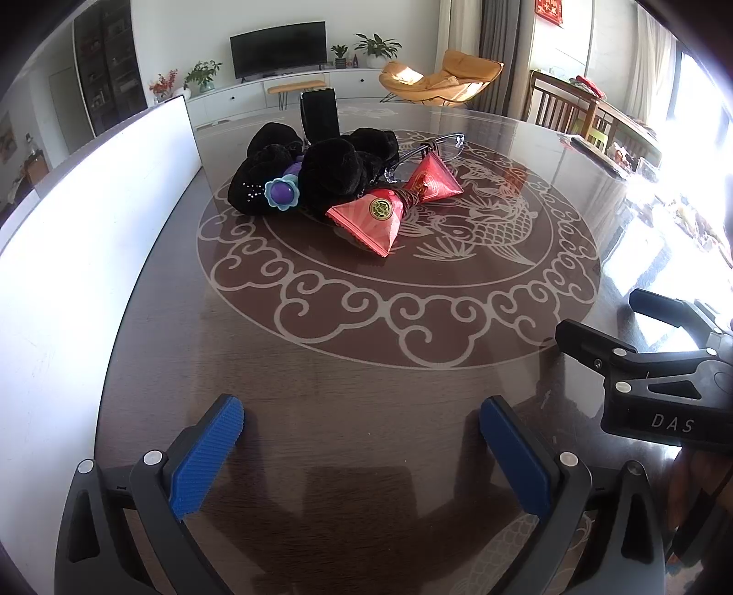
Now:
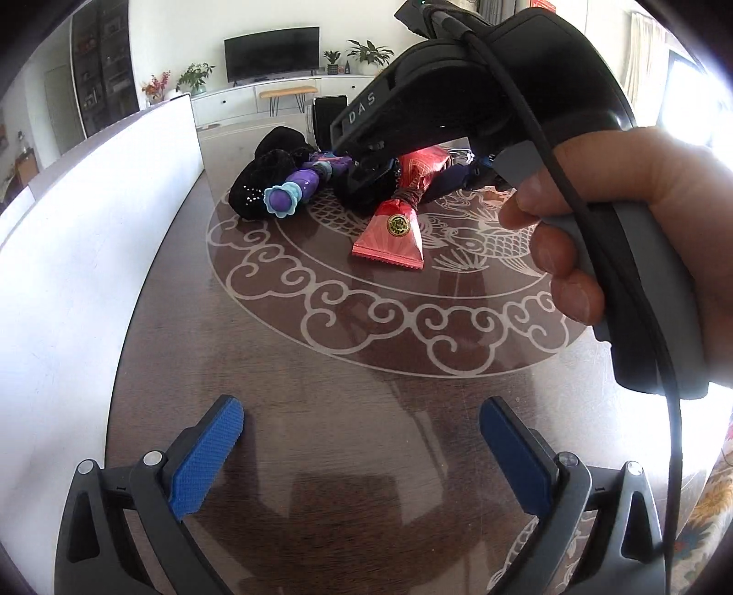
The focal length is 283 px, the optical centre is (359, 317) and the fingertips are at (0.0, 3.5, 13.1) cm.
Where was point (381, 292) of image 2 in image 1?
[357, 281]
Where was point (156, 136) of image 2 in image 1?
[152, 136]
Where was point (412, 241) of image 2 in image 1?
[392, 226]
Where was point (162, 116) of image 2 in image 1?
[158, 117]
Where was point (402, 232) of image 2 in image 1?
[383, 216]
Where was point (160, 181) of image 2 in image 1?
[153, 180]
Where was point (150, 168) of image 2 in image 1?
[144, 168]
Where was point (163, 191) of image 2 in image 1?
[158, 189]
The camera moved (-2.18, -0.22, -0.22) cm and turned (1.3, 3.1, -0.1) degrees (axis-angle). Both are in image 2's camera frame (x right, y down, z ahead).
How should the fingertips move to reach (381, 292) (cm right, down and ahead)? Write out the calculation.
Same point in image 1: (357, 281)
Lens distortion: small
Without the rotation = (357, 281) rotated by (-1.3, -3.1, 0.1) degrees = (342, 287)
Parallax in x = 342 - 381 = -39 px
Pixels from centre = 342 - 359 = -17 px
Depth = (focal length × move right - pixels from centre × move ahead) / parallax = (283 × (-2.18) - (-17) × (-0.22)) / (-39) = (-616.94 - 3.74) / (-39) = -620.68 / (-39) = 15.9 cm
Right of the camera = (x - centre x) × depth / focal length = (381 - 359) × 15.9 / 283 = 1.2 cm
Down from the camera = (y - centre y) × depth / focal length = (292 - 317) × 15.9 / 283 = -1.4 cm
From the fingertips = (right, down, depth) - fingertips = (1.2, -1.4, 15.9) - (0.0, 3.5, 13.1) = (1.2, -4.9, 2.8) cm
Would closing now pinch that exact spot? no
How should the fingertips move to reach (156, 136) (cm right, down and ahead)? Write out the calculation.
Same point in image 1: (152, 136)
Lens distortion: too large to triangulate
Depth by eye ≈ 14.7 cm
Right of the camera ≈ -16.3 cm
Down from the camera ≈ -14.6 cm
From the fingertips = (right, down, depth) - fingertips = (-16.3, -14.6, 14.7) - (0.0, 3.5, 13.1) = (-16.3, -18.1, 1.6) cm
Would closing now pinch that exact spot? no
